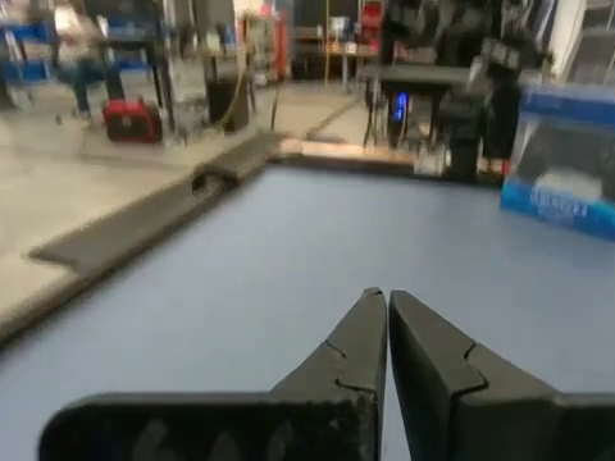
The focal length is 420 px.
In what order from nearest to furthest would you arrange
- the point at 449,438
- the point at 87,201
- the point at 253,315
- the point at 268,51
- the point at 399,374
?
the point at 449,438
the point at 399,374
the point at 253,315
the point at 87,201
the point at 268,51

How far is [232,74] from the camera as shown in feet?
12.583

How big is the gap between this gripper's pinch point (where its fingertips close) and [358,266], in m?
0.290

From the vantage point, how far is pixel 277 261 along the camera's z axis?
409mm

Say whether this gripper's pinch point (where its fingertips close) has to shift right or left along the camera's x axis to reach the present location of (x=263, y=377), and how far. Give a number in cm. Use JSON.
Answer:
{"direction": "left", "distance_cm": 5.1}

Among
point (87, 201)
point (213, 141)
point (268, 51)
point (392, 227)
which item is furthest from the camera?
point (268, 51)

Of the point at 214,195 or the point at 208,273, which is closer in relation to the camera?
the point at 208,273

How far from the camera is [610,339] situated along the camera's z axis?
0.976ft

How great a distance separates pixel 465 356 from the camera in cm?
6.6

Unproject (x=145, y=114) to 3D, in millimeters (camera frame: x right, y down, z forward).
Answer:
(-1287, -929, 3471)

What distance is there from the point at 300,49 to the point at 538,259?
15.388 ft

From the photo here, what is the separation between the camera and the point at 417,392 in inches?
3.00

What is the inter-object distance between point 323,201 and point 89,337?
0.954ft

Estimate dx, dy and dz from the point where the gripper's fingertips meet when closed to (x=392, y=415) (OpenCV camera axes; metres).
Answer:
(0.032, 0.096, 0.146)

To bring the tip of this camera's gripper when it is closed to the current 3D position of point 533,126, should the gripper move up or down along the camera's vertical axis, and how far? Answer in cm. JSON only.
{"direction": "up", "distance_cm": 14.7}

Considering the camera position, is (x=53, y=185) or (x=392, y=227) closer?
(x=392, y=227)

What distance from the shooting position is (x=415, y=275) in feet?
1.253

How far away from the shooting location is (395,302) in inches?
3.74

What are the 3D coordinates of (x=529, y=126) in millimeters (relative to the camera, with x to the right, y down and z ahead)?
(271, -128, 481)

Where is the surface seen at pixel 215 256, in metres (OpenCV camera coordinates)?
(-0.089, 0.026, 0.422)

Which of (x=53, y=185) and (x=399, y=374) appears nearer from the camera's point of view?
(x=399, y=374)

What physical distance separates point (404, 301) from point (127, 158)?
3207 millimetres

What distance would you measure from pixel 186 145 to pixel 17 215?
120.1cm

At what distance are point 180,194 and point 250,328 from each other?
0.294 m

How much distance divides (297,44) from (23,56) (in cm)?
260.4

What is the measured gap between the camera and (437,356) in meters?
0.067

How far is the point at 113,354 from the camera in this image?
318 mm
